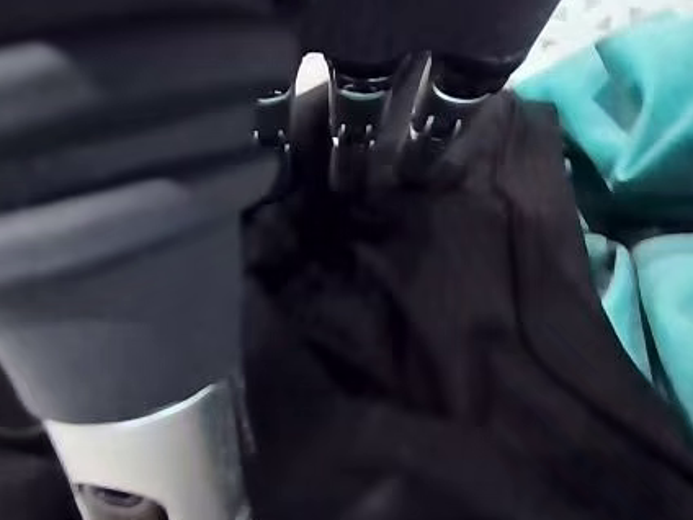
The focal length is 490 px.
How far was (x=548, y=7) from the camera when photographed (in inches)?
3.31

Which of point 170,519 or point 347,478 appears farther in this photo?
point 347,478

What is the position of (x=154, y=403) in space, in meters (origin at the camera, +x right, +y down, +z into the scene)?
(-0.023, 0.018, 0.057)

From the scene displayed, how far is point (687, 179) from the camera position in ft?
0.438

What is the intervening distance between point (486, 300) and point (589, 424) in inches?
1.44

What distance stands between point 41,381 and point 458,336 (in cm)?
9.8

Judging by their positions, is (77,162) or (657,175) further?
(657,175)

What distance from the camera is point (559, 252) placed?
0.445 ft

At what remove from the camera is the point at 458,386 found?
4.58 inches

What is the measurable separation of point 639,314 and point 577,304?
0.018 metres

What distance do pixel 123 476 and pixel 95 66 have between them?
0.048 metres

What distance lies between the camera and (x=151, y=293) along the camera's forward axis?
5.1cm

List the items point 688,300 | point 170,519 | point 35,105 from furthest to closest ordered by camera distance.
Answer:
1. point 688,300
2. point 170,519
3. point 35,105

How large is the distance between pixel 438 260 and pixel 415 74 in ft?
0.153

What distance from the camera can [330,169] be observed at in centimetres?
14.6

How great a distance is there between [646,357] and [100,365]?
125 mm

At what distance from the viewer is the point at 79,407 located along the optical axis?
0.053 m

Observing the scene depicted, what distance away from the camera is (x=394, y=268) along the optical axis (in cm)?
13.9

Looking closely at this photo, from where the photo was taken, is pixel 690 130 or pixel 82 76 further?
pixel 690 130

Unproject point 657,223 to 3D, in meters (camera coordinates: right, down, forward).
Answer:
(0.082, -0.009, 0.147)

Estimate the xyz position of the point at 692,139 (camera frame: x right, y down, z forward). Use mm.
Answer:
(77, -26, 126)

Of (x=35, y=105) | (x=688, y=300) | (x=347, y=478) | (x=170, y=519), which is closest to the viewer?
(x=35, y=105)

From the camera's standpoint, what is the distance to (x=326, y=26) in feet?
0.269
